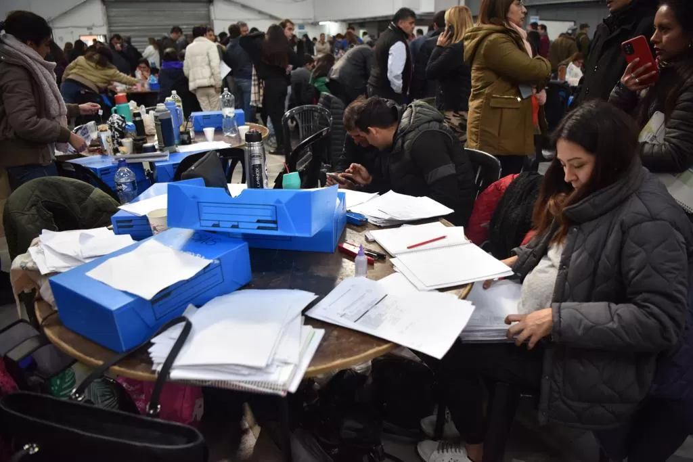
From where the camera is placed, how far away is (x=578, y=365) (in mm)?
1323

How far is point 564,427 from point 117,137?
3071 millimetres

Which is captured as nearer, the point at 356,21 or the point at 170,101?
the point at 170,101

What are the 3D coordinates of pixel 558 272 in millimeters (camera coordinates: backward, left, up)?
(-1383, -614, -119)

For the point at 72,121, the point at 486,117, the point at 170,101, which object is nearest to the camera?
the point at 486,117

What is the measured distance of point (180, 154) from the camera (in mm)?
3051

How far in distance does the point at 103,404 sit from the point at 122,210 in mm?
650

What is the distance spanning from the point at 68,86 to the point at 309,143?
12.7ft

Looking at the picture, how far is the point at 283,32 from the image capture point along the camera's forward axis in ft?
18.0

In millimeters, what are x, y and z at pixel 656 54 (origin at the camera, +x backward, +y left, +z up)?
(-1999, -1298, 739)

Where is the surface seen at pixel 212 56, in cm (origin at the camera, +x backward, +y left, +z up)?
(-574, 161, 210)

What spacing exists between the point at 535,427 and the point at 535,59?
2106 millimetres

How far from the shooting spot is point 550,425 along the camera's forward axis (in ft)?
6.31

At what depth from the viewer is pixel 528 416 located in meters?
1.98

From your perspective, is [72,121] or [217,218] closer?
[217,218]

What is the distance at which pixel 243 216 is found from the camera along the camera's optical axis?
4.48 ft

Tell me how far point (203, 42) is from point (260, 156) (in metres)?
4.50

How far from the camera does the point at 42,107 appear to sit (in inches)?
108

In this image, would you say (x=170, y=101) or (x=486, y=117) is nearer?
(x=486, y=117)

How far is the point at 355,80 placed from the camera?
5.13 metres

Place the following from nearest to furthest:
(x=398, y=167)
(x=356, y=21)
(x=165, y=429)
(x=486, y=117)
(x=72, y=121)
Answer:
(x=165, y=429), (x=398, y=167), (x=486, y=117), (x=72, y=121), (x=356, y=21)

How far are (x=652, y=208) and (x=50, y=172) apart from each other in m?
3.11

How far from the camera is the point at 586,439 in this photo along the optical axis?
184 cm
